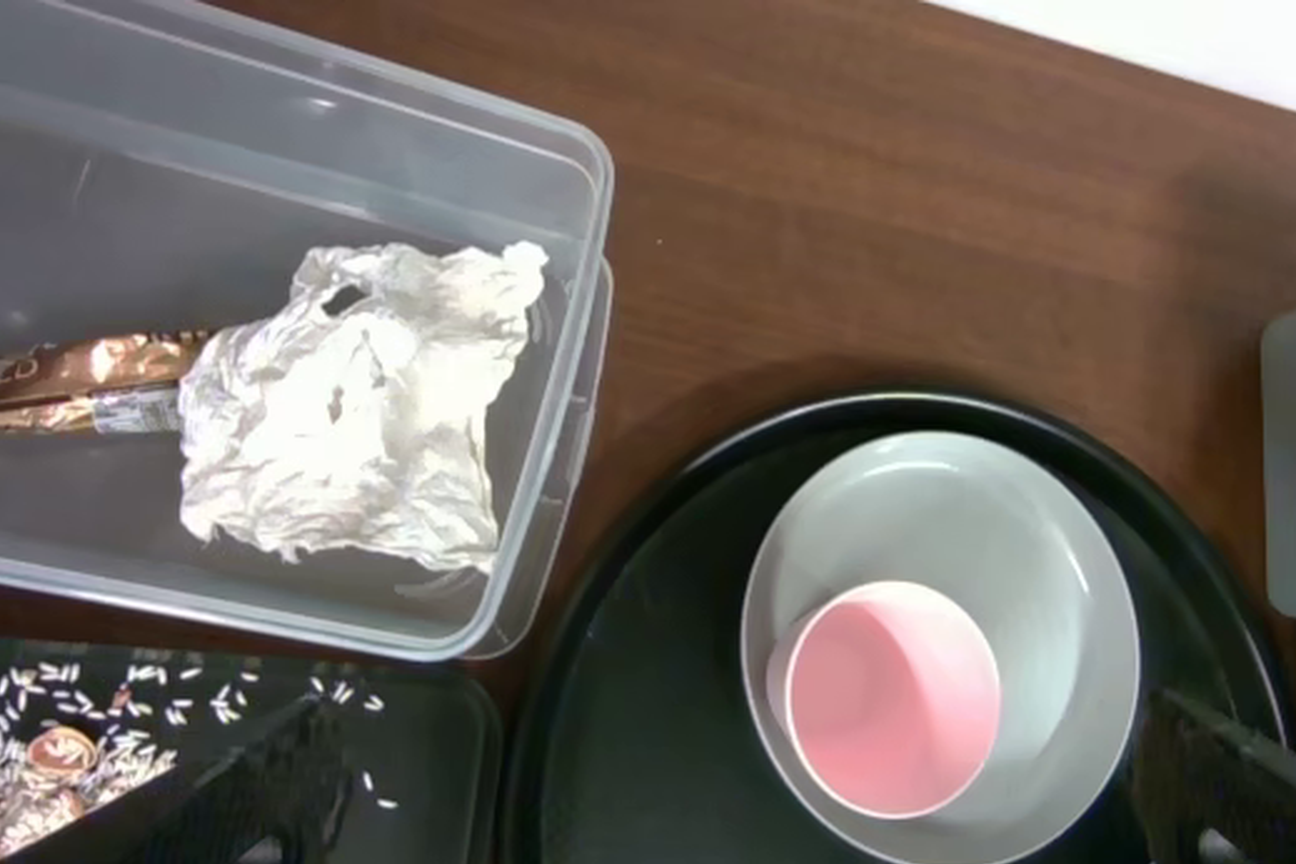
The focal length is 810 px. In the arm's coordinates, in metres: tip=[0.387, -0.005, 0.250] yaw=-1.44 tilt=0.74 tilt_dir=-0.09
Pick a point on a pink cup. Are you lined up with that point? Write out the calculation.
Pink cup: pixel (880, 670)
Going straight down, the gripper lands at: (618, 684)
Gap right in the image ≈ 0.114 m
Gap up in the image ≈ 0.007 m
Image right, in the arm's axes = (cos(yaw), sin(yaw)) = (cos(-1.44), sin(-1.44)) = (0.130, -0.991)
Image up, in the arm's axes = (-sin(yaw), cos(yaw)) = (0.991, 0.130)
Move = gap right × image right + gap up × image up = 0.114 × (0.130, -0.991) + 0.007 × (0.991, 0.130) = (0.022, -0.112) m
Goal = tip + move = (0.387, -0.005) + (0.022, -0.112) = (0.409, -0.117) m
Length of the move = √(0.022² + (-0.112)²) = 0.114 m
Lined up (within 0.02 m)? 0.114 ≥ 0.02, so no
